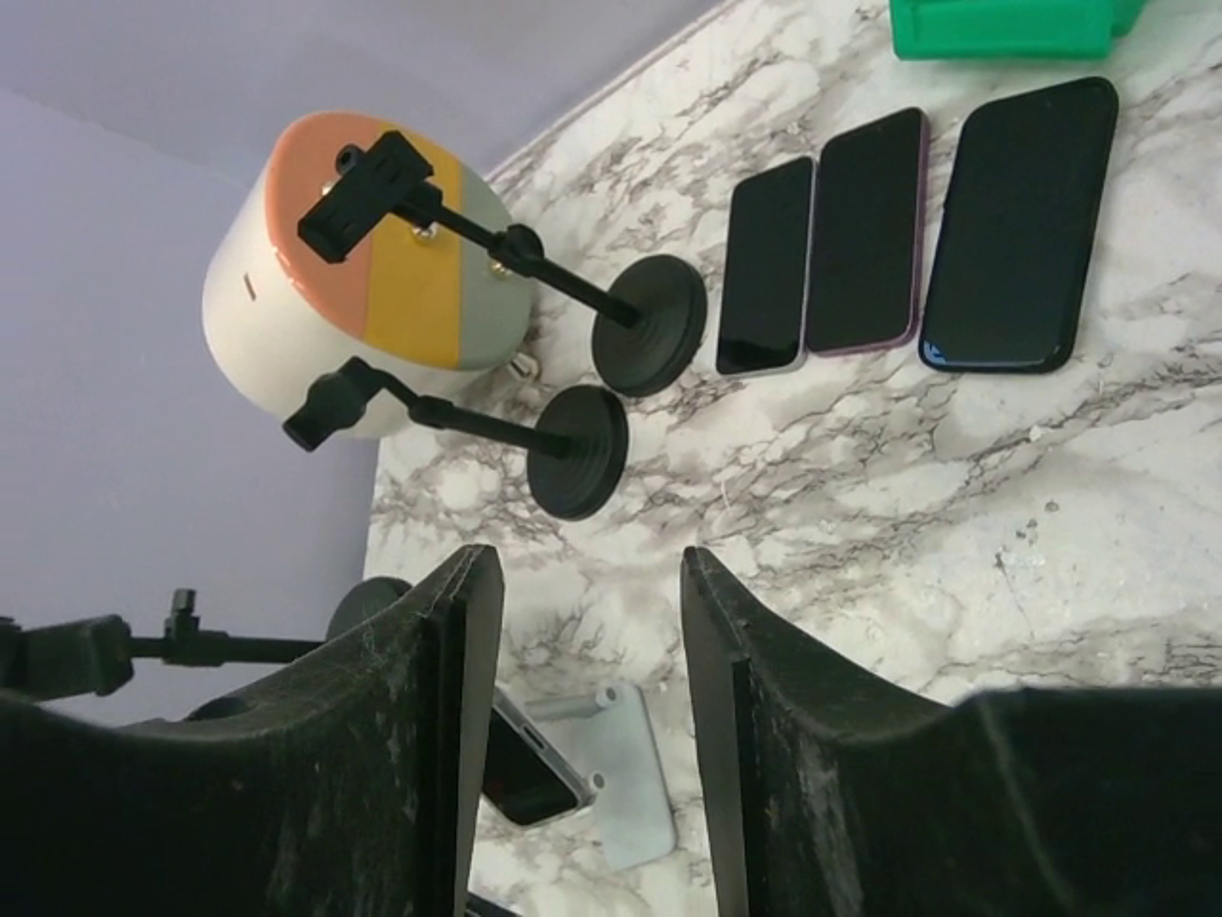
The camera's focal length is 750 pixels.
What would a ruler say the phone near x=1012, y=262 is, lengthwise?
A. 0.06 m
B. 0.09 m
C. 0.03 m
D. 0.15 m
D
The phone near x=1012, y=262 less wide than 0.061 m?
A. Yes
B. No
B
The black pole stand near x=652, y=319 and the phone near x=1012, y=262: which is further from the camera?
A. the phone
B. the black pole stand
B
